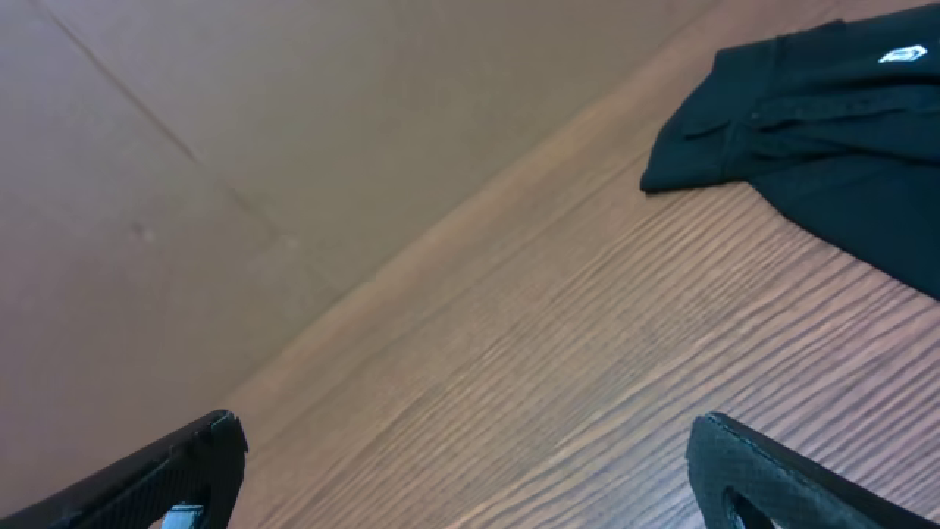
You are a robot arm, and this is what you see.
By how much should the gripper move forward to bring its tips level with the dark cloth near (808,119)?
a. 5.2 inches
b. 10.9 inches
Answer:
b
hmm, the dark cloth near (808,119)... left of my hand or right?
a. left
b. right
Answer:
b
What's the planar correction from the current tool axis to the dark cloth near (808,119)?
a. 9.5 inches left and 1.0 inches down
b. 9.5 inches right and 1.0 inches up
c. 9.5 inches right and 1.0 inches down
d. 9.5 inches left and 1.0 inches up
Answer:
b
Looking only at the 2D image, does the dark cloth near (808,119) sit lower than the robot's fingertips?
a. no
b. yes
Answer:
a
